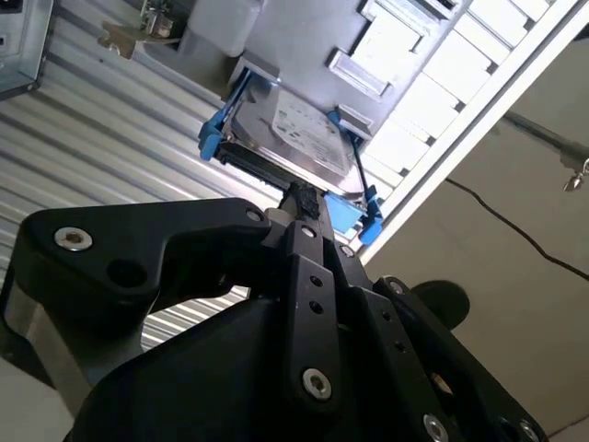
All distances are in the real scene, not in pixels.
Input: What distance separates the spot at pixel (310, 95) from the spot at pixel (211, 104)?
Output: Looks like 9.2 centimeters.
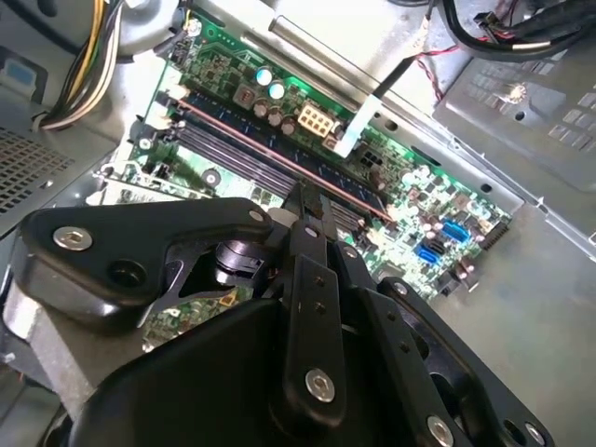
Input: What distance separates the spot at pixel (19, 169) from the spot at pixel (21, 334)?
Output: Looks like 13.3 centimeters.
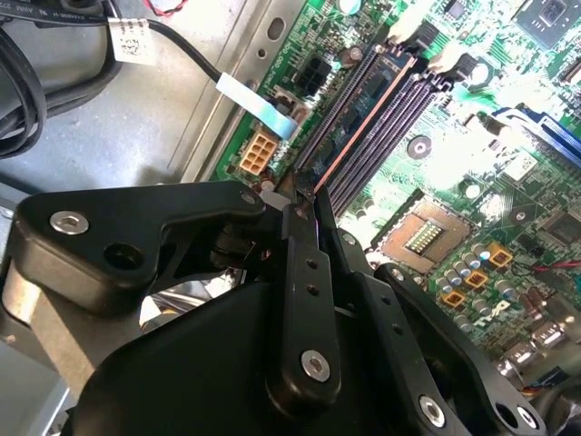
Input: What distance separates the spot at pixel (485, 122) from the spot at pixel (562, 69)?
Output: Looks like 3.7 centimeters.
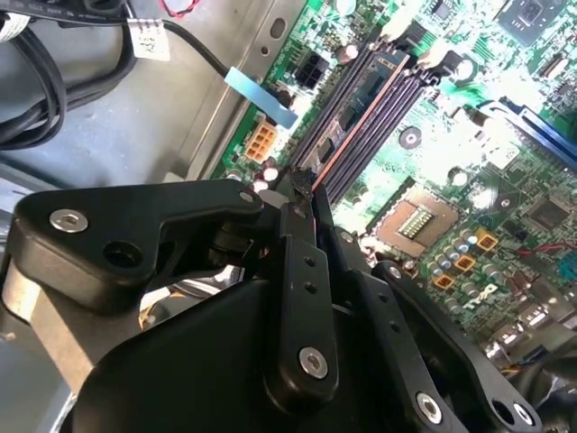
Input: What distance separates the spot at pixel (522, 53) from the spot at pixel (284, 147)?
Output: Looks like 12.2 centimeters.
